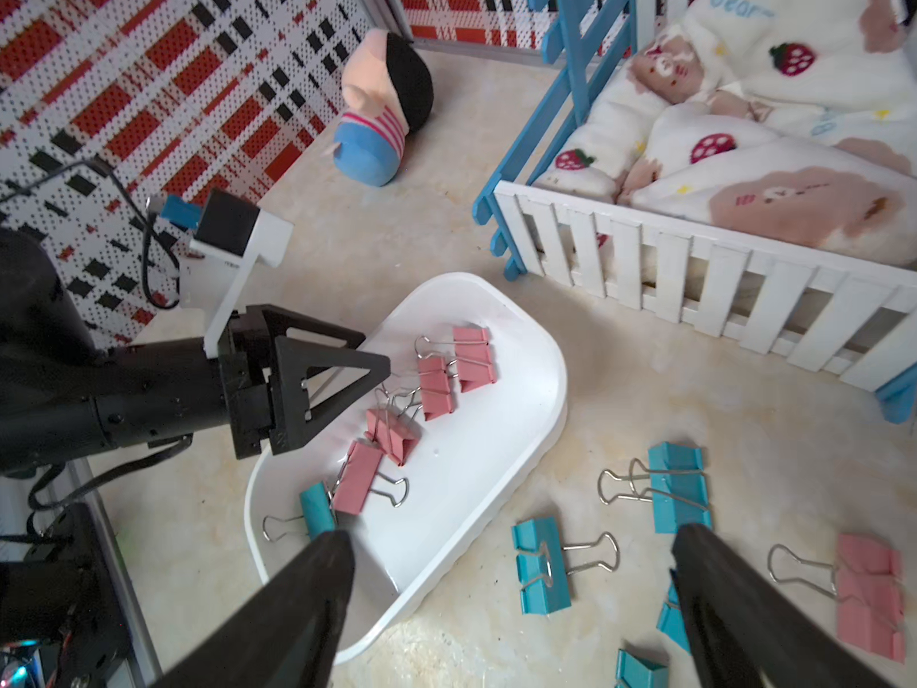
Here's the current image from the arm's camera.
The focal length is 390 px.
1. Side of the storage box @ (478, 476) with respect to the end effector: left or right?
left
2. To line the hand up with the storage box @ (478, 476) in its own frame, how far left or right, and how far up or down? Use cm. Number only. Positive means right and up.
(-2.4, -14.1)
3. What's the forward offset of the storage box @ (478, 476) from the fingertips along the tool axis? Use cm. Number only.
16.7
